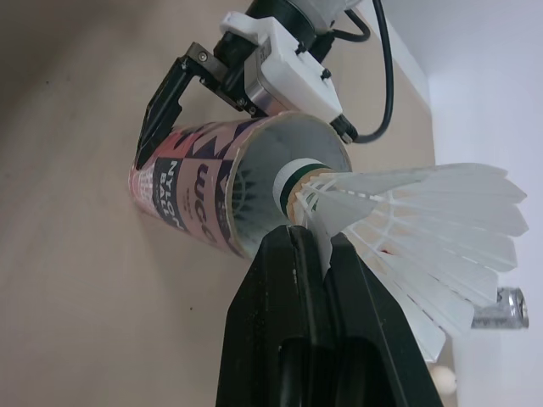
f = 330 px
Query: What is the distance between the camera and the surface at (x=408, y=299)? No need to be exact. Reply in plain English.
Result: The distance between the lens and the surface at (x=408, y=299) is 12 cm.
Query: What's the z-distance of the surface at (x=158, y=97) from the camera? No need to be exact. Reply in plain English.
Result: From where the picture was taken, the surface at (x=158, y=97) is about 19 cm away.
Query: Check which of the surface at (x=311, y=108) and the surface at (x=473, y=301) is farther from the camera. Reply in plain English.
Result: Seen from the camera, of the surface at (x=311, y=108) and the surface at (x=473, y=301) the further one is the surface at (x=311, y=108).
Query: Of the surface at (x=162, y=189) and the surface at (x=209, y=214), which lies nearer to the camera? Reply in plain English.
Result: Between the surface at (x=162, y=189) and the surface at (x=209, y=214), the one more in the foreground is the surface at (x=209, y=214).
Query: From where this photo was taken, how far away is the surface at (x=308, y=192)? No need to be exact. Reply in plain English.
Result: The image puts the surface at (x=308, y=192) at a depth of 10 cm.
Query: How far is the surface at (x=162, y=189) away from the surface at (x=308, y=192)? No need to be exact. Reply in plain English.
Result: The 3D distance between the surface at (x=162, y=189) and the surface at (x=308, y=192) comes to 10 cm.
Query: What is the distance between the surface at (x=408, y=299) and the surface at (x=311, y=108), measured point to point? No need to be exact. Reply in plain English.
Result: The 3D distance between the surface at (x=408, y=299) and the surface at (x=311, y=108) comes to 10 cm.
